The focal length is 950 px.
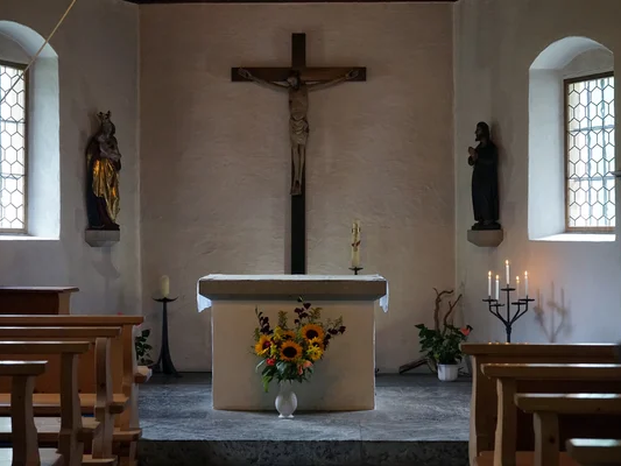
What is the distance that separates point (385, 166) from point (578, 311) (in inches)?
101

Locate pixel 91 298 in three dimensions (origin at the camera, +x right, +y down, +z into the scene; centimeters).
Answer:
(-207, 62, 896)

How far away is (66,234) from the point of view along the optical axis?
8.66 meters

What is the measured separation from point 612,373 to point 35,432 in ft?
7.55

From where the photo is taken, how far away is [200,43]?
9634mm

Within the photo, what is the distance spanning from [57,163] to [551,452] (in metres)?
6.46

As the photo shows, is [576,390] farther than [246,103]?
No

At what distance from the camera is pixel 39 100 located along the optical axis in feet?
28.6

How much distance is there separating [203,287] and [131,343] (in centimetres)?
130

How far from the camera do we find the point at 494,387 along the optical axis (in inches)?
180

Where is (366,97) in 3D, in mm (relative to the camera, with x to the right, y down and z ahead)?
(565, -1372, 9610)

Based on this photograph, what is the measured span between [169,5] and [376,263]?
3.36m

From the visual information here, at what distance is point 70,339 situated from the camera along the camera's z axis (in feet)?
16.5

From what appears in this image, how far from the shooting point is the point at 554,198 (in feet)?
28.6

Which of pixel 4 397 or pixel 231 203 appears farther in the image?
pixel 231 203

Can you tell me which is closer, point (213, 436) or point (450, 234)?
point (213, 436)

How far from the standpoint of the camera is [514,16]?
28.6 ft

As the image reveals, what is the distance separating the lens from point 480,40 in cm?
918

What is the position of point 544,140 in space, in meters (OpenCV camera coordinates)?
(2.13, -0.84, 8.66)

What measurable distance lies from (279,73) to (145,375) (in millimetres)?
4609

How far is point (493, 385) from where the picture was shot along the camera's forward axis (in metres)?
4.56

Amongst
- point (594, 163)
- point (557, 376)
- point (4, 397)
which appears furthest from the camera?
point (594, 163)

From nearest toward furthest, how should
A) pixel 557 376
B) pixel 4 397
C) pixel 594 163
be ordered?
pixel 557 376
pixel 4 397
pixel 594 163
